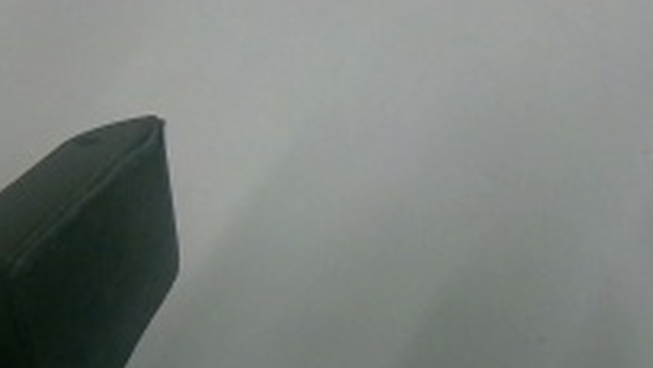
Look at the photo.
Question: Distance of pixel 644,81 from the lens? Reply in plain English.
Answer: Looking through the camera, pixel 644,81 is about 14.8 cm away.

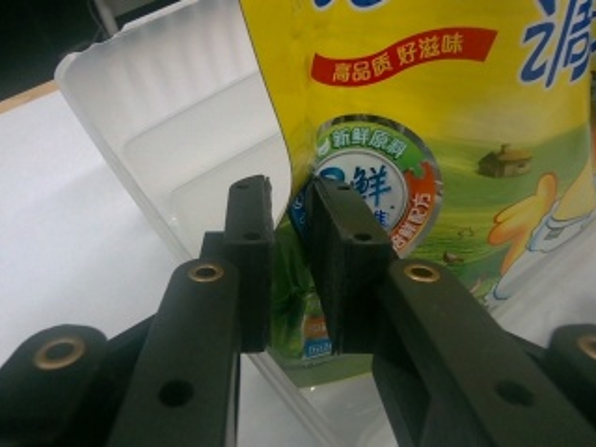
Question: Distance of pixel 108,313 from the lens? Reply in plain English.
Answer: Looking through the camera, pixel 108,313 is about 19.2 cm away.

